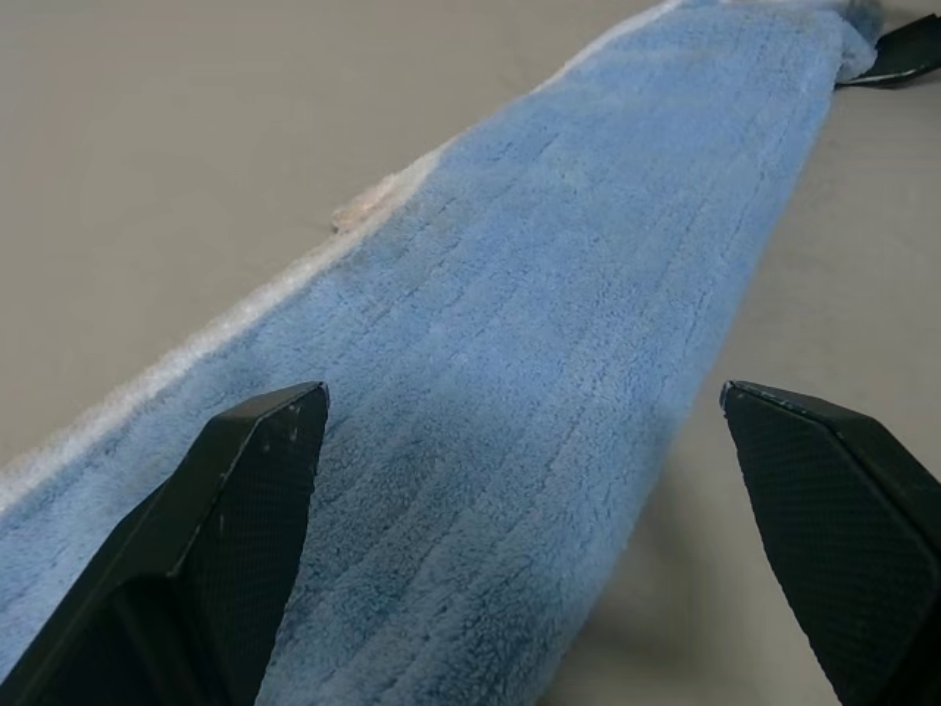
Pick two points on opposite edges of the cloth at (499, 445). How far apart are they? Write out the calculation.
True span ~ 9.8 cm
Opposite edges: (341, 234), (603, 583)
Span in pixels = sqrt((603 - 341)**2 + (583 - 234)**2) = 436 px
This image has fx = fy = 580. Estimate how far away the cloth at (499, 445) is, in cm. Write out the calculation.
Depth = focal length * true span / span in pixels = 580 * 9.8 / 436 = 13.0 cm
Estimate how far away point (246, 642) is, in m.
0.07
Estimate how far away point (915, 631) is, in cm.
5.8
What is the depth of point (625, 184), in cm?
15.9
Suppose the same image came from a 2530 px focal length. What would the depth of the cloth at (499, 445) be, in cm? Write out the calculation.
Depth = focal length * true span / span in pixels = 2530 * 9.8 / 436 = 56.9 cm
